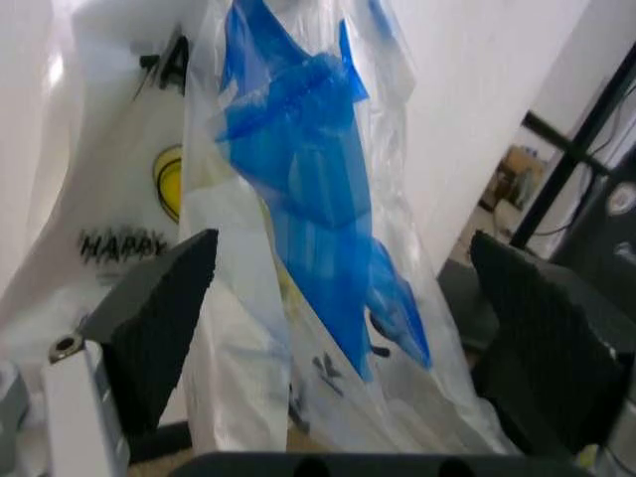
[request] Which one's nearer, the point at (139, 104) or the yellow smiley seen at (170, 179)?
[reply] That's the point at (139, 104).
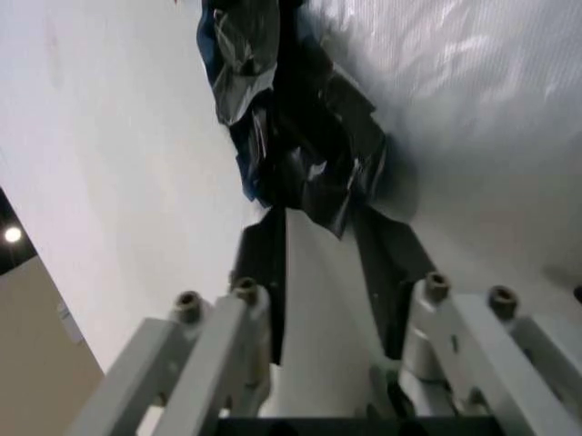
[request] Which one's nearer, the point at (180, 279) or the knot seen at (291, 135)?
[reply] That's the knot seen at (291, 135).
